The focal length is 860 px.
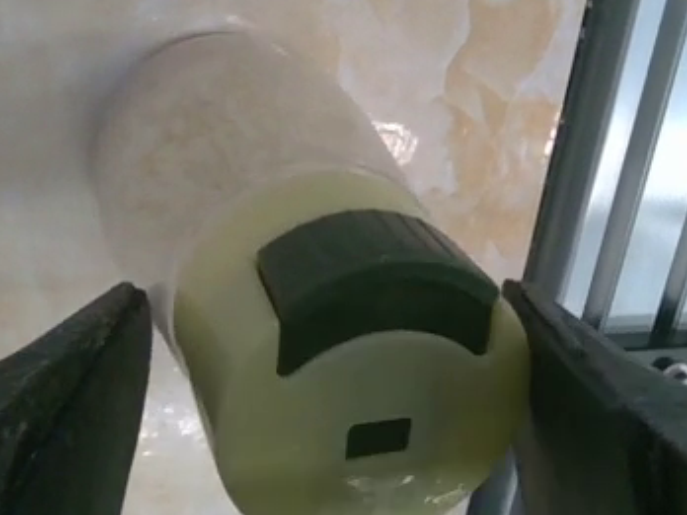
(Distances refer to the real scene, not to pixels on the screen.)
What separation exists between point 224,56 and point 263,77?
1.3 centimetres

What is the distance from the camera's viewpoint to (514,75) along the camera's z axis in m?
0.228

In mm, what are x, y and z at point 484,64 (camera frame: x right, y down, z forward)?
(38, -52, 224)

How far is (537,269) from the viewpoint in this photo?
0.871ft

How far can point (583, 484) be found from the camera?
10.2 centimetres

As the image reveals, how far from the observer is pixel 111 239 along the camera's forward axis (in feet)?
0.639

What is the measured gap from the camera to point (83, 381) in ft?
0.359

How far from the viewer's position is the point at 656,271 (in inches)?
10.81

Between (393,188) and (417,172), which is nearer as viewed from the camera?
(393,188)

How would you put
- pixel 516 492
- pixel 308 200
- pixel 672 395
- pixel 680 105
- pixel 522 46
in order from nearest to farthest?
pixel 672 395
pixel 308 200
pixel 522 46
pixel 680 105
pixel 516 492

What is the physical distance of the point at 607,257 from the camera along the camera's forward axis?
0.267m

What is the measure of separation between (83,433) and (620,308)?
20.6 cm

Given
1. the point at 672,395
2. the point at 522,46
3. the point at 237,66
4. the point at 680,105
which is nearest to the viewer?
the point at 672,395

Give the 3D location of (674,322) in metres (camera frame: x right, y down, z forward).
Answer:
(0.111, 0.021, 0.287)

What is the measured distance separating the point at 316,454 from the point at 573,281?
167 mm

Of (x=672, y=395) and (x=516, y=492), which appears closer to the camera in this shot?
(x=672, y=395)

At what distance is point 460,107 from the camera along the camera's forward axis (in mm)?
227

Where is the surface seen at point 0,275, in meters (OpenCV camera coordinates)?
(-0.081, 0.004, 0.204)

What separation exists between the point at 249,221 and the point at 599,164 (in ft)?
0.509

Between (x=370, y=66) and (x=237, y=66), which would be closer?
(x=237, y=66)

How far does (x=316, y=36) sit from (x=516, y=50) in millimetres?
57

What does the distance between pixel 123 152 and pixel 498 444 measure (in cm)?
9.8

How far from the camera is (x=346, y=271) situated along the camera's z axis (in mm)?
108
